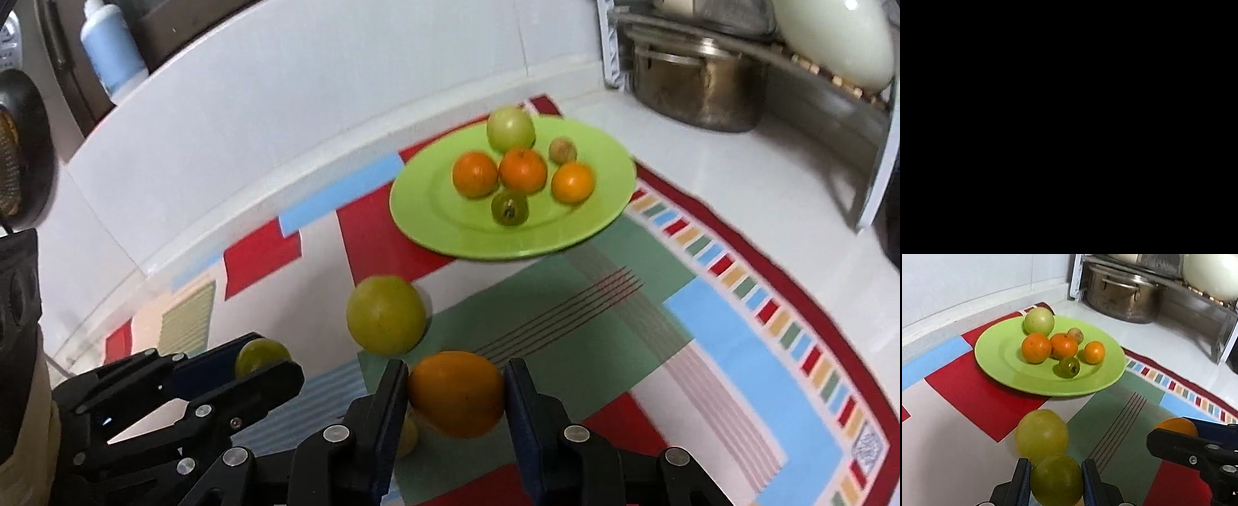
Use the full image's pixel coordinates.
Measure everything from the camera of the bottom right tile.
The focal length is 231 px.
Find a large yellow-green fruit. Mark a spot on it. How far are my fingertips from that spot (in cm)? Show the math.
Where the fingertips would meet: at (1055, 466), depth ≈ 13.1 cm
Large yellow-green fruit: at (1042, 436), depth ≈ 18.4 cm
Forward = object depth - fingertip depth = 18.4 - 13.1 = 5.3 cm
Right of the fingertips ≈ -1.1 cm
Down from the fingertips ≈ -1.1 cm
Total distance = √(forward² + right² + down²) = √(5.3² + (-1.1)² + (-1.1)²) = 5.5 cm
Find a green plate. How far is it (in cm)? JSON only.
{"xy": [1002, 361], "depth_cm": 30.3}
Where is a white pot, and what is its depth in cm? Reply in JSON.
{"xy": [1214, 269], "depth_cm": 31.0}
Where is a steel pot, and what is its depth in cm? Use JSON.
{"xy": [1120, 296], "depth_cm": 44.8}
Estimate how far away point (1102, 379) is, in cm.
29.1
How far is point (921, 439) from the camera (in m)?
0.211
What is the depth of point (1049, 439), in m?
0.185
